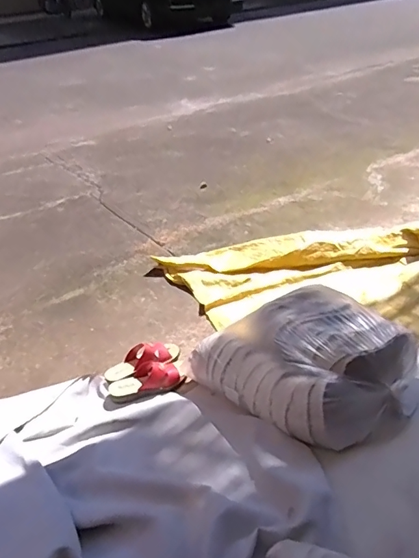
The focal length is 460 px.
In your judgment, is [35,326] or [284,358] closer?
[284,358]

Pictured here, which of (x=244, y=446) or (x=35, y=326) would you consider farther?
(x=35, y=326)

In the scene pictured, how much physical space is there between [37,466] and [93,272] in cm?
107.1

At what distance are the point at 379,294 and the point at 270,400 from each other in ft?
2.262

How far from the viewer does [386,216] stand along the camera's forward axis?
2122 mm

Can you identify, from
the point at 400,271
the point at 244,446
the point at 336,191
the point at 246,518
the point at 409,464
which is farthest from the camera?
the point at 336,191

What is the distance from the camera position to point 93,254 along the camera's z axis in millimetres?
2159

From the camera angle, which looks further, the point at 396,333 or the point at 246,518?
the point at 396,333

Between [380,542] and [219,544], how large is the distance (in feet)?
1.036

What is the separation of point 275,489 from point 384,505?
23.0 centimetres

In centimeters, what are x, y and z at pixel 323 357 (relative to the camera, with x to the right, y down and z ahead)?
(26.5, 18.4, 105.3)

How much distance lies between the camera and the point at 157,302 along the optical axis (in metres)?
1.731

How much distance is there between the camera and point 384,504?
36.03 inches

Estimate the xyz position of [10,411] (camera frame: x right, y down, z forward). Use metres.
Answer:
(-0.546, 0.366, 1.277)

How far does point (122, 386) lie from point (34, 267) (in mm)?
1056

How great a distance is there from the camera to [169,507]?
94.8 centimetres

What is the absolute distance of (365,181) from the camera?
8.306ft

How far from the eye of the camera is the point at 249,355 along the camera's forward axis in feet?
3.769

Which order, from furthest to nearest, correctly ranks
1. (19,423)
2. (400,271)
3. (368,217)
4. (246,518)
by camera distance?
(368,217) > (400,271) > (19,423) > (246,518)

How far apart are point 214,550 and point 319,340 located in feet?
1.656

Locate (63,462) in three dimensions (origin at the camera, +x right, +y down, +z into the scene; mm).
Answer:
(-351, 446, 1105)

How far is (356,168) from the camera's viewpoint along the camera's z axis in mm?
2747

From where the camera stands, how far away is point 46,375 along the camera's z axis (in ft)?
4.809
